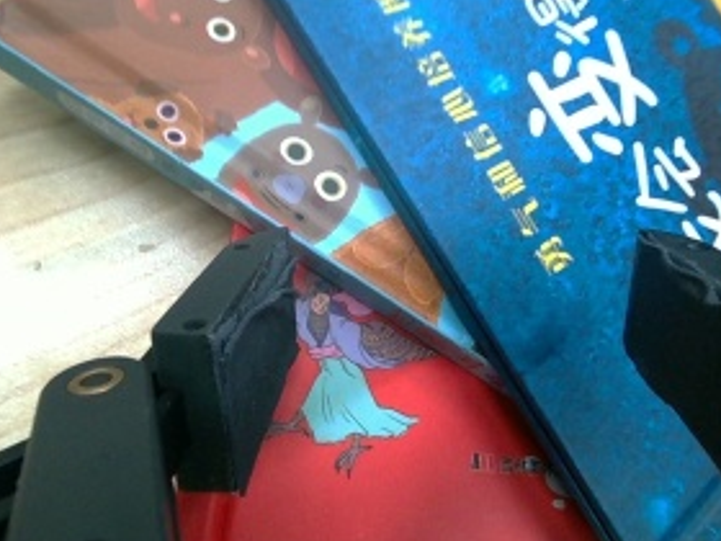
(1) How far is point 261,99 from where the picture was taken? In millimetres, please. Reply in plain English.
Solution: From the look of it, point 261,99 is 113 mm from the camera.
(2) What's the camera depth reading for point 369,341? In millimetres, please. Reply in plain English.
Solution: The estimated depth of point 369,341 from the camera is 116 mm.
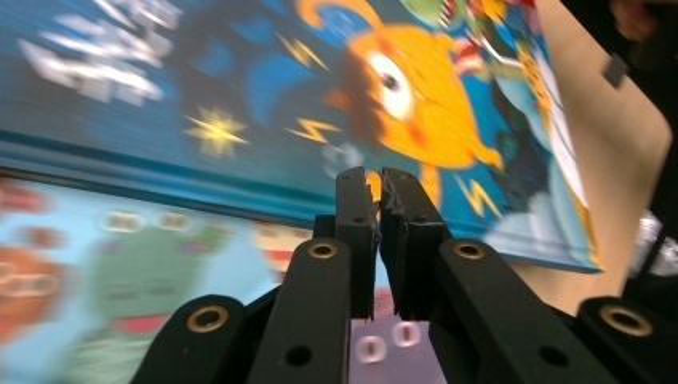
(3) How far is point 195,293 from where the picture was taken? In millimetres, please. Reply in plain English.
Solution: From the look of it, point 195,293 is 108 mm from the camera.
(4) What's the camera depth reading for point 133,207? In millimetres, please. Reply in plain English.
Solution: The estimated depth of point 133,207 from the camera is 109 mm.
